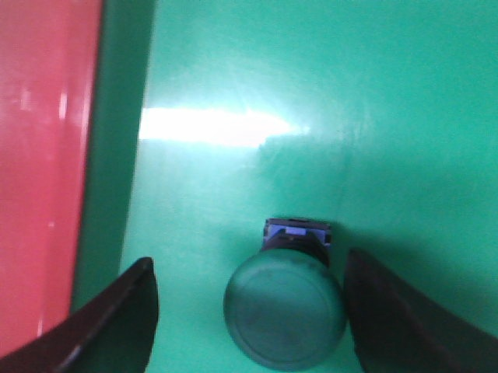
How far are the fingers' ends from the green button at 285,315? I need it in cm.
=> Something like 1.3cm.
